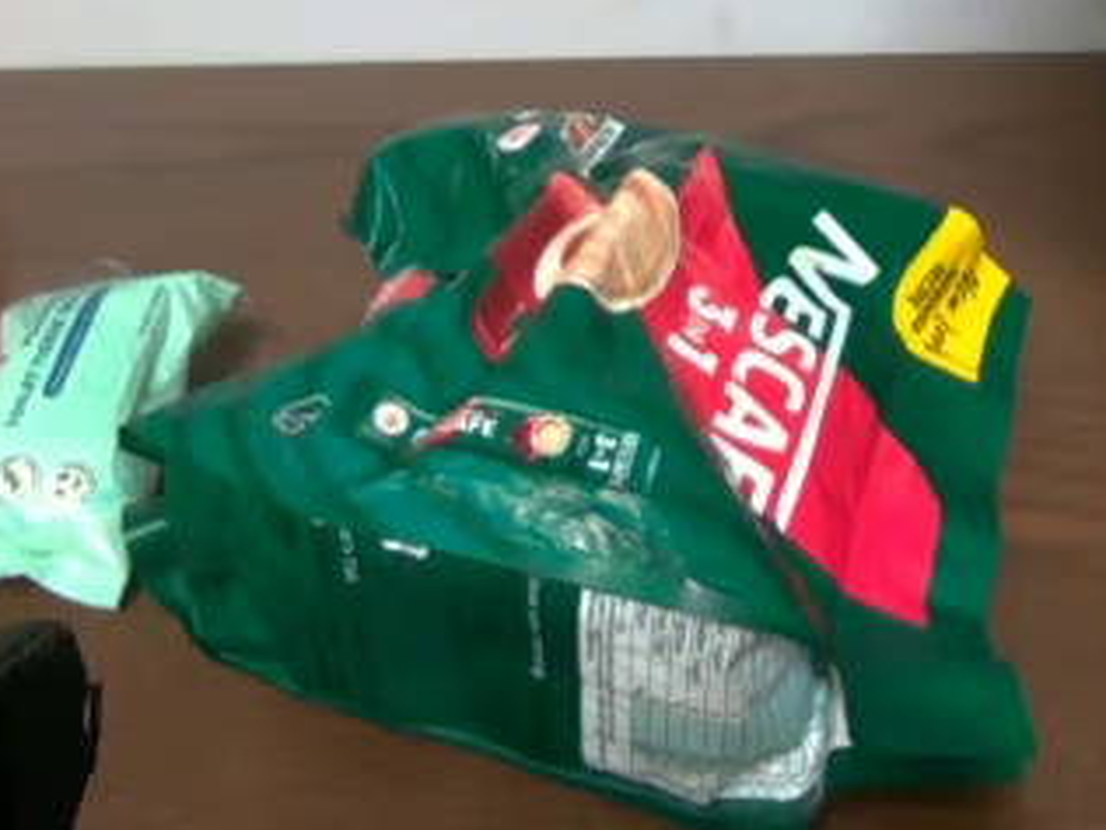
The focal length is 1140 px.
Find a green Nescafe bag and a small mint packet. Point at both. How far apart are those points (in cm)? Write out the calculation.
Green Nescafe bag: pixel (642, 478), depth: about 23.9 cm
Small mint packet: pixel (47, 432), depth: about 33.3 cm
Difference across the image: about 17.6 cm
Depth difference = 33.3 - 23.9 = 9.4 cm
Distance = sqrt(difference across the image^2 + depth difference^2) = sqrt(17.6^2 + 9.4^2) = 20.0 cm
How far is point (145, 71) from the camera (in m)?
0.663
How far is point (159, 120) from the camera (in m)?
0.601
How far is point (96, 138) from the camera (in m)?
0.590
